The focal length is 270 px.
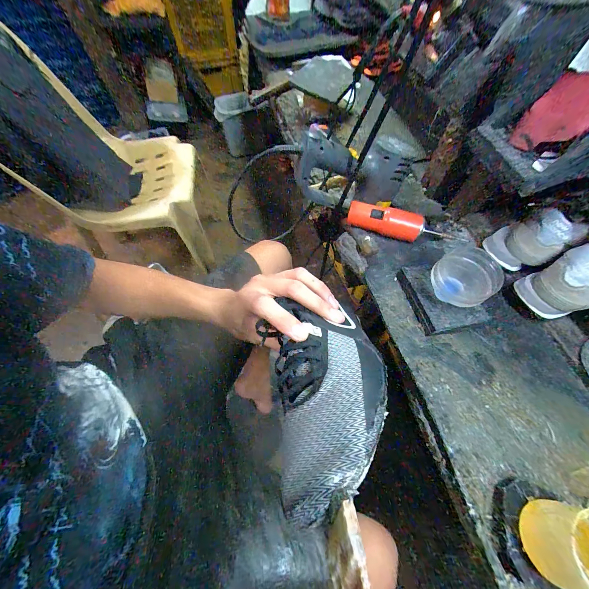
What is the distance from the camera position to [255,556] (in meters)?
0.351

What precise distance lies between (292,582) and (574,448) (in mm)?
394

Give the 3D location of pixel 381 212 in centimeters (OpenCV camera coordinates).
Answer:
(14.3, -13.4, 43.7)

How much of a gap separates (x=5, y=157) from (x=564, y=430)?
3.964 ft

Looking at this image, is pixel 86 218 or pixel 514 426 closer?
pixel 514 426

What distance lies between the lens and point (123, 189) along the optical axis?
81.6cm

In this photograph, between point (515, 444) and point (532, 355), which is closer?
point (515, 444)

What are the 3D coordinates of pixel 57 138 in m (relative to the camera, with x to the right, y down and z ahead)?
(-0.600, -0.396, 0.676)

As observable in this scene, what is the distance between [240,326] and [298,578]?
348mm

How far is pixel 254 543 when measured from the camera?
35.7 centimetres

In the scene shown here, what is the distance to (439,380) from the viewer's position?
35.4 centimetres

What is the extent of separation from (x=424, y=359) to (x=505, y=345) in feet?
0.413

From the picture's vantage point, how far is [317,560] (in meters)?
0.367

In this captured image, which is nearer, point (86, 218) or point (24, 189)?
point (24, 189)

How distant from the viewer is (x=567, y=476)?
308 mm

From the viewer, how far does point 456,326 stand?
1.213 ft

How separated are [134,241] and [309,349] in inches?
32.31

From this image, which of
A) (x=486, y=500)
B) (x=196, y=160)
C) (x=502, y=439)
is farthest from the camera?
(x=196, y=160)

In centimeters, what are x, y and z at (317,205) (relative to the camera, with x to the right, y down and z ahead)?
(4.7, -18.5, 55.1)

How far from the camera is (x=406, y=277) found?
16.37 inches

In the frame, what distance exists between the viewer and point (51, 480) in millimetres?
237

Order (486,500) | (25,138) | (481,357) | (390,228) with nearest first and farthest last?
1. (486,500)
2. (481,357)
3. (390,228)
4. (25,138)

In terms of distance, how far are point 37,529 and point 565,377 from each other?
0.601m
